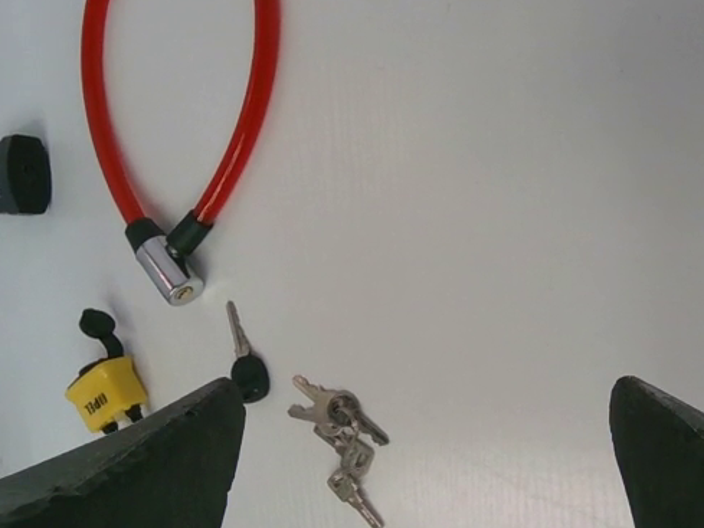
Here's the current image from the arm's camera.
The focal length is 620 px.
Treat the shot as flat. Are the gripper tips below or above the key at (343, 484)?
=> Above.
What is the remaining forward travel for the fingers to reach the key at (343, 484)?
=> 6.4 centimetres.
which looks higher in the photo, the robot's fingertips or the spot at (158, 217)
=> The spot at (158, 217).
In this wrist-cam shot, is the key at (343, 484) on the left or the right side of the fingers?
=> Left.
